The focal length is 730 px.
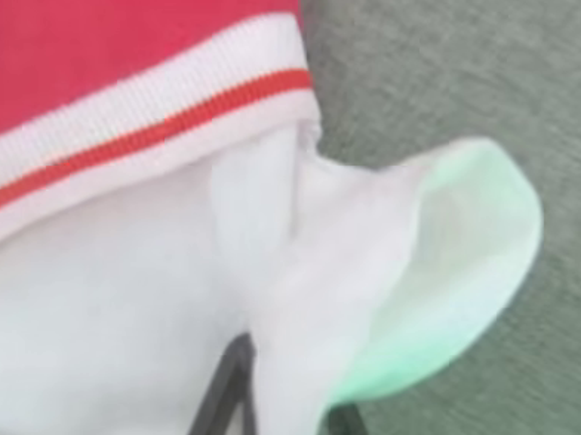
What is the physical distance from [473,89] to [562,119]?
0.017 metres

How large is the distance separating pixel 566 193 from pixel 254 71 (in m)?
0.063

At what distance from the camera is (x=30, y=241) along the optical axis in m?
0.119

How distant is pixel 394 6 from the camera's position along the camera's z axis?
0.470 ft

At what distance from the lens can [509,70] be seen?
0.141m

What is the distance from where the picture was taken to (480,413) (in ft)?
0.445

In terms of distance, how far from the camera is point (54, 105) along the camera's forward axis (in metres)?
0.122

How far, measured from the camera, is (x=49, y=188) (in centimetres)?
11.8

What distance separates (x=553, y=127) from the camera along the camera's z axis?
5.51 inches

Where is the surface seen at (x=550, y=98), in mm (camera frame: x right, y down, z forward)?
(49, -22, 141)

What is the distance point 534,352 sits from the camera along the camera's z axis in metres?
0.136

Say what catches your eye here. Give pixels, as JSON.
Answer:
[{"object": "white sleeve", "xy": [82, 315]}]

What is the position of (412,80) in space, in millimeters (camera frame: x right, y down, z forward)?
(23, -26, 142)
